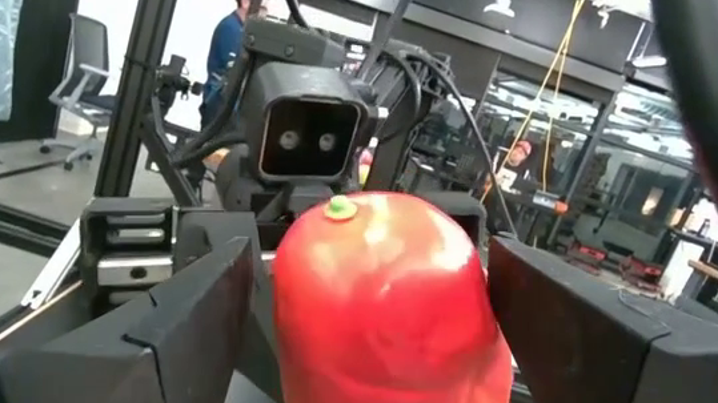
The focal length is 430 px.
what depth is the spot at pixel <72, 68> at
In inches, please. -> Roughly 112.9 inches from the viewpoint.
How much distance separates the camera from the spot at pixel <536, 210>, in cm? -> 423.7 centimeters, roughly.
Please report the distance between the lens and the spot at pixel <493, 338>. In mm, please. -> That's 108 millimeters.
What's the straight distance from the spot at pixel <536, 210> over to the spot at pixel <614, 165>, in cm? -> Estimated: 130.6 centimeters.
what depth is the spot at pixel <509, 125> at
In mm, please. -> Close to 4593 millimeters.
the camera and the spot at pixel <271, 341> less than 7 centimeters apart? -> no
